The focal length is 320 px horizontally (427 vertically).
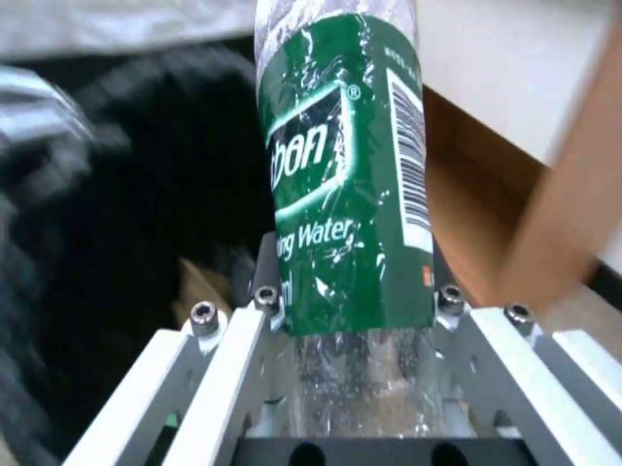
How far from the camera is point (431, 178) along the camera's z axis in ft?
2.514

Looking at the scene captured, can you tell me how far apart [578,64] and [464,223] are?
0.339 meters

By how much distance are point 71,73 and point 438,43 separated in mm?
592

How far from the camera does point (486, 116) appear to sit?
0.457 meters

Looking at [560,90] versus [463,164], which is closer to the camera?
[560,90]

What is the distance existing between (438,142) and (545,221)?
0.434 metres

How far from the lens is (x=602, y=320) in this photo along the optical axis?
60.9cm

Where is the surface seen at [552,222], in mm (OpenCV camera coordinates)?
(358, -15, 468)

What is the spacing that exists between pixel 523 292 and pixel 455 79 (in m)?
0.295

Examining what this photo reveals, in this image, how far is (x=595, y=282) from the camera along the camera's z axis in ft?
2.119

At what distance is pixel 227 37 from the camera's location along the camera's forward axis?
567 millimetres

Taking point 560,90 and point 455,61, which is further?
point 455,61

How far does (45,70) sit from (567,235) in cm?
85.3

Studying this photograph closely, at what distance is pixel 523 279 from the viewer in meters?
0.518

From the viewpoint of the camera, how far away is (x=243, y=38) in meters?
0.576

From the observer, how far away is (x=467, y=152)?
85.1cm

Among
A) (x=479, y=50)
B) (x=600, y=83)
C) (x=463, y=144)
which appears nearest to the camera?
(x=600, y=83)

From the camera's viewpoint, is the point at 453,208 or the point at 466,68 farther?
the point at 453,208

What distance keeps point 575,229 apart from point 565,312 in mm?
169

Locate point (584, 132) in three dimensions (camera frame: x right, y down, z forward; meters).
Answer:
(0.340, -0.097, 0.392)

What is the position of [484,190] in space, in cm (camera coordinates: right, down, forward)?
(40.9, -8.0, 74.7)

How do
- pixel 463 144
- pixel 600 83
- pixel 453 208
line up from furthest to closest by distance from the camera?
pixel 463 144 > pixel 453 208 > pixel 600 83

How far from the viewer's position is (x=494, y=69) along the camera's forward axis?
1.410 ft
